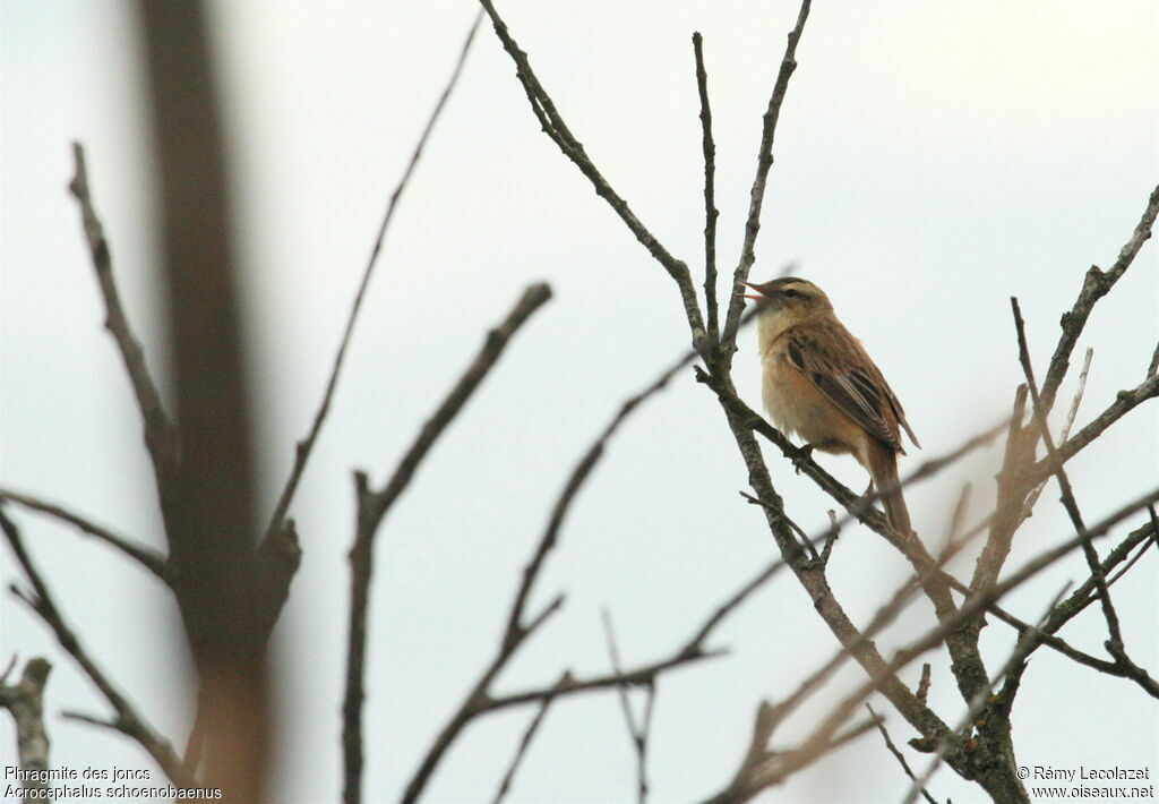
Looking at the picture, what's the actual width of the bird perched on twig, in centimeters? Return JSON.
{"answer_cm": 4.6}
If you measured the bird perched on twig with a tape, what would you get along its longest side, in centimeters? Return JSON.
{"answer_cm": 11.5}
